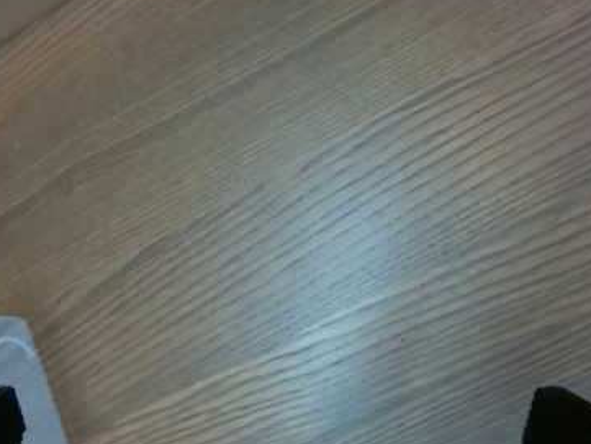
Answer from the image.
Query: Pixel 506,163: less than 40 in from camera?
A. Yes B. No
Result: A
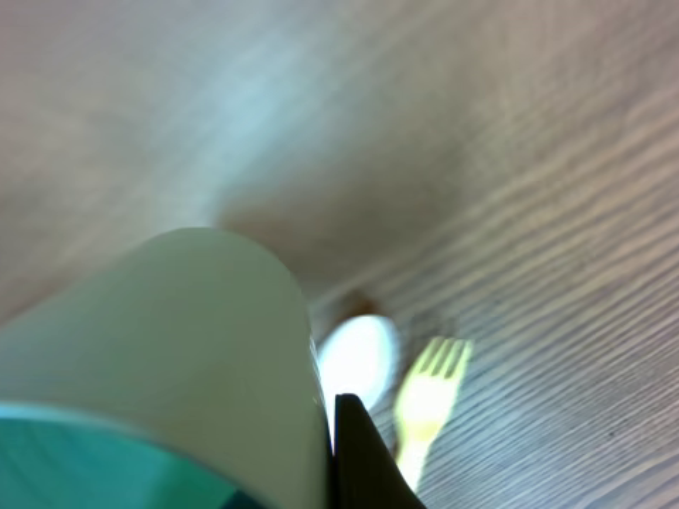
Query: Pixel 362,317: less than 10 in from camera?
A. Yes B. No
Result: A
